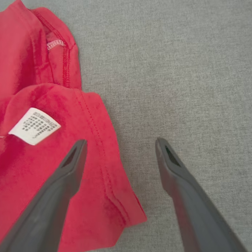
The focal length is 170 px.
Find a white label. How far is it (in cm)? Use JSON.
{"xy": [34, 126], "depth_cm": 12.3}
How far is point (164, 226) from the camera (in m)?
0.137
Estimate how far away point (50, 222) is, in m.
0.061
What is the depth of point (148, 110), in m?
0.154
